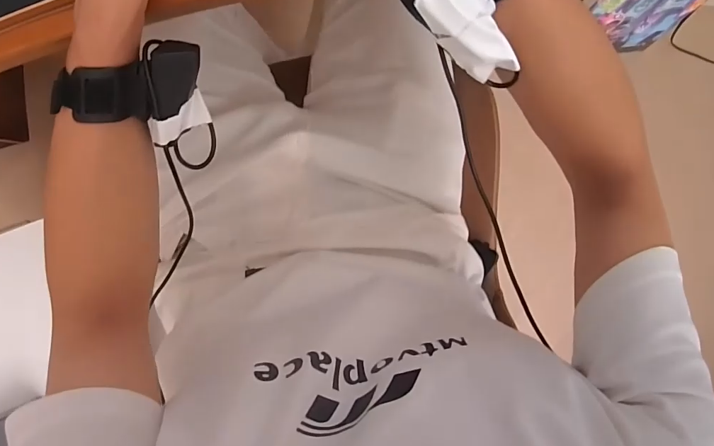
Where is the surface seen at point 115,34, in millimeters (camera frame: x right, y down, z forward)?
(-135, -107, 204)

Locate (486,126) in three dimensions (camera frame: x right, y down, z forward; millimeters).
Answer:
(175, -120, 547)

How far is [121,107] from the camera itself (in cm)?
23.4

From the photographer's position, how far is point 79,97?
21.0cm

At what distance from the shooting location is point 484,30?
8.86 inches

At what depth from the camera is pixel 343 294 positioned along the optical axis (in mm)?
328

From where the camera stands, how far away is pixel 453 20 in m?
0.22

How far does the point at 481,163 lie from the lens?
0.56m

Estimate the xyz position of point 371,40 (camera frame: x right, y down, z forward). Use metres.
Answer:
(0.025, -0.218, 0.495)

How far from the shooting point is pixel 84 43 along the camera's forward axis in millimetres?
198

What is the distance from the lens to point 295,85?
1.749ft

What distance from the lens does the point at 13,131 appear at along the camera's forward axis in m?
0.42
